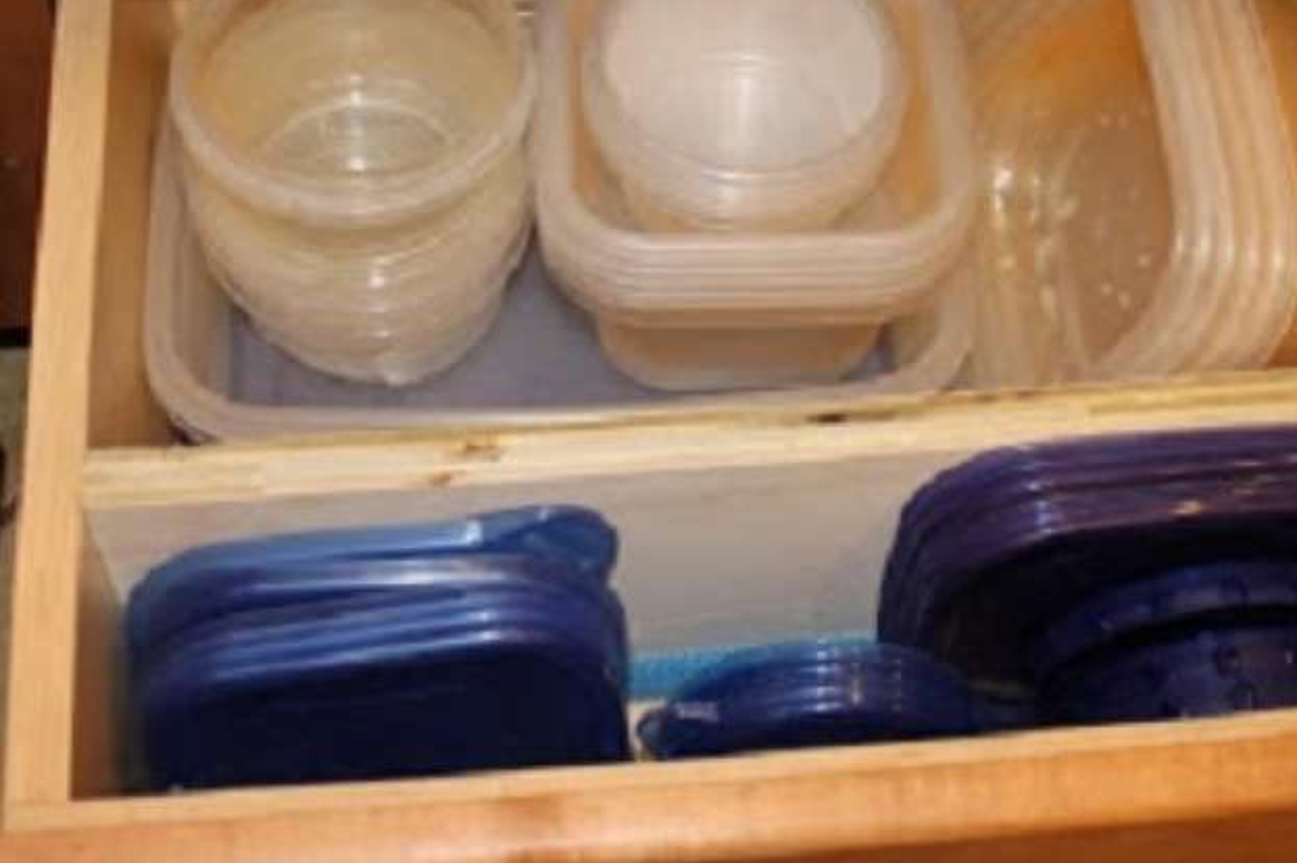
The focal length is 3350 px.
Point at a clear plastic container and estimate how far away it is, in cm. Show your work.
Position in the image: (457, 399)
Edges: (144, 342), (958, 374)
Size in pixels = √((958 - 144)² + (374 - 342)²) = 815 px
Actual size ≈ 24.9 cm
Distance from the camera = focal length · actual size / size in pixels = 3350 · 24.9 / 815 = 102.3 cm
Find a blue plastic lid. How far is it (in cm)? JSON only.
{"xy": [1149, 532], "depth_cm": 92.7}
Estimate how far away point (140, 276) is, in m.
0.975
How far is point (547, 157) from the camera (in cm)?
97.1
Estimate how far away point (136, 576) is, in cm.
93.0
